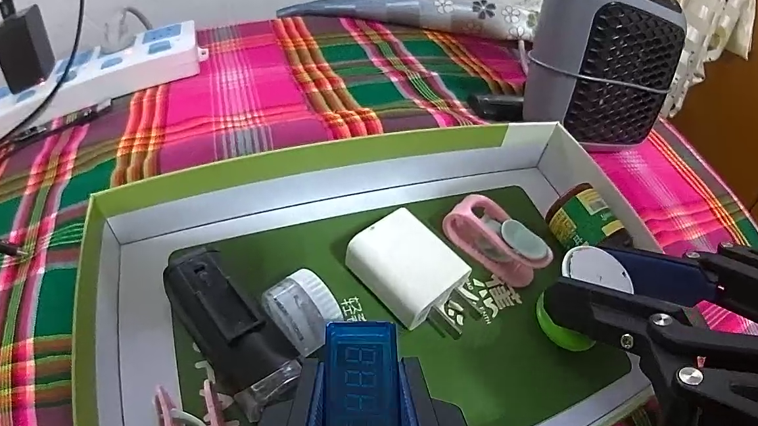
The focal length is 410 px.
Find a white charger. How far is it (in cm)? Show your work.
Location: (403, 262)
Edges: (374, 294), (436, 235)
Size in pixels = √((436 - 374)² + (294 - 235)²) = 86 px
True size ≈ 3.4 cm
Depth = focal length × true size / size in pixels = 410 × 3.4 / 86 = 16.2 cm
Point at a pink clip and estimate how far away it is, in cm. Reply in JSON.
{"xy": [465, 227], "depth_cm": 17.1}
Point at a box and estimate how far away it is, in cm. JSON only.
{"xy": [136, 224], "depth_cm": 16.3}
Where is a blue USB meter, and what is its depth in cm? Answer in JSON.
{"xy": [363, 393], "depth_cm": 11.0}
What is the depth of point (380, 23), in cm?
35.3
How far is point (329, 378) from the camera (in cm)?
11.2
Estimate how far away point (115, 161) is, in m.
0.204
